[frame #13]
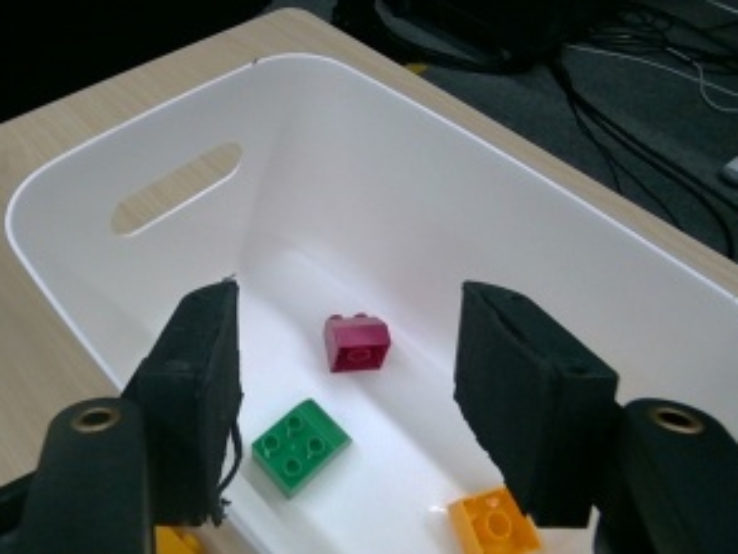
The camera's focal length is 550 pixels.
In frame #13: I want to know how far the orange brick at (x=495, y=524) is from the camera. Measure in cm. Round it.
27 centimeters
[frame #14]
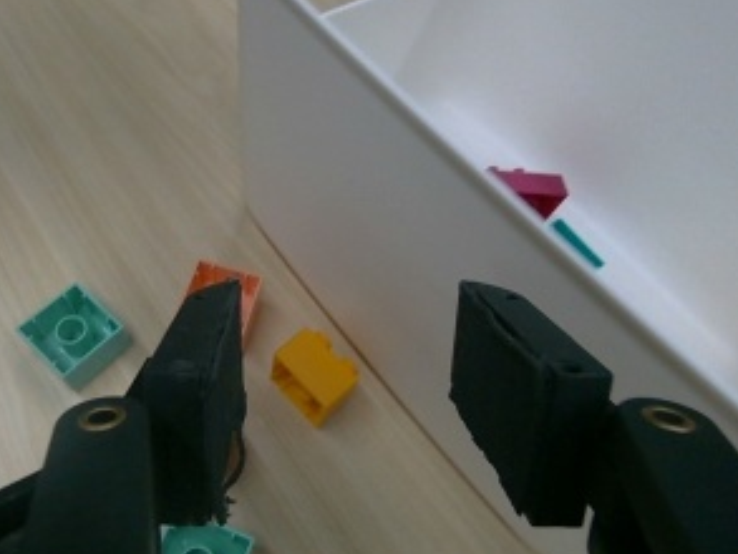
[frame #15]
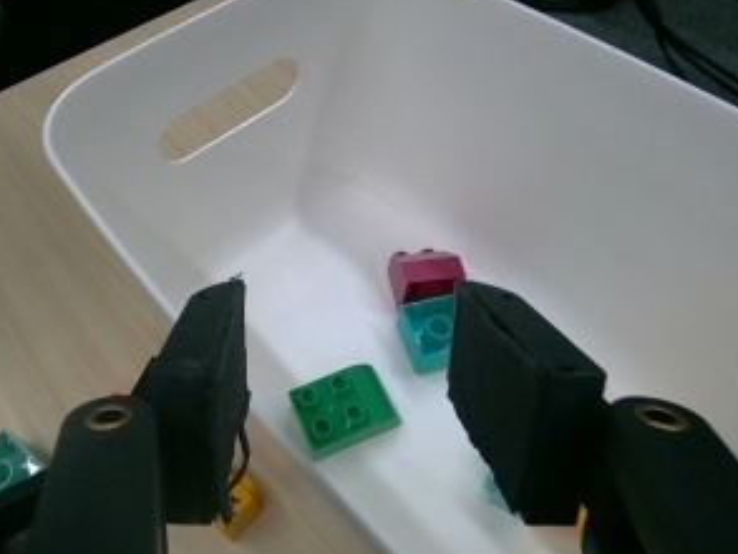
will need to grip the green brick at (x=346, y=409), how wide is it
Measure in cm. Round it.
4 centimeters
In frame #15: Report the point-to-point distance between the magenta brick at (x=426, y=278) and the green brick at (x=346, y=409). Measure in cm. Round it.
8 centimeters
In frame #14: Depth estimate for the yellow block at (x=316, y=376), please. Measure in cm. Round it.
22 centimeters
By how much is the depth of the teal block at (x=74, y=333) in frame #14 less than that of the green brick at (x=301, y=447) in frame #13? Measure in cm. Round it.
5 centimeters
